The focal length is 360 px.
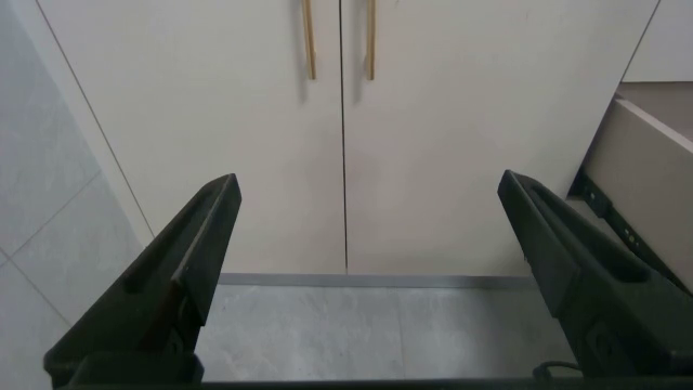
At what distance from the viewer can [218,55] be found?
491mm

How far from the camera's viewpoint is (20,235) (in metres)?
0.484

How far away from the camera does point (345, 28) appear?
1.527 feet

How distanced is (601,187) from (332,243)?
478mm

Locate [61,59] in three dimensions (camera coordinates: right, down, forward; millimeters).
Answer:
(-399, -196, 500)

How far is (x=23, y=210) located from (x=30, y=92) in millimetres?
163

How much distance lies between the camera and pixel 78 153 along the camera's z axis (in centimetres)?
57.0

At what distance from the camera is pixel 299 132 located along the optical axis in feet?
1.857

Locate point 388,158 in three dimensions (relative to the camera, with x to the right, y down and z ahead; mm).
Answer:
(72, -66, 595)

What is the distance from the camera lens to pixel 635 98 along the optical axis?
534 mm

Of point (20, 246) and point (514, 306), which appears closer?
point (20, 246)

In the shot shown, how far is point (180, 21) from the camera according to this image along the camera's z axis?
46.3cm

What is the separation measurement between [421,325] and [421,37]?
61.5cm

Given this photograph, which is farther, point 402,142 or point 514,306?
point 514,306

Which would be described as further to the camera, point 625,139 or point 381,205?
point 381,205

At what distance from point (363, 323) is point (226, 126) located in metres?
0.528

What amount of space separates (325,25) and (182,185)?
37.7 cm

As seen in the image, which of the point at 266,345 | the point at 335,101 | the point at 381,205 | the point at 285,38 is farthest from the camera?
the point at 266,345

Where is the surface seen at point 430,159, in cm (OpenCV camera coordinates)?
(14.3, -6.5, 59.4)

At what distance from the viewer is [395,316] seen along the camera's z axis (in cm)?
83.0

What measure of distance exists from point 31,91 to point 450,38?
57.6 centimetres

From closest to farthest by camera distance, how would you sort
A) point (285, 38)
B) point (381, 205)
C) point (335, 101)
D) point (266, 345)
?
point (285, 38), point (335, 101), point (381, 205), point (266, 345)

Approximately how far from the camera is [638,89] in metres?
0.529
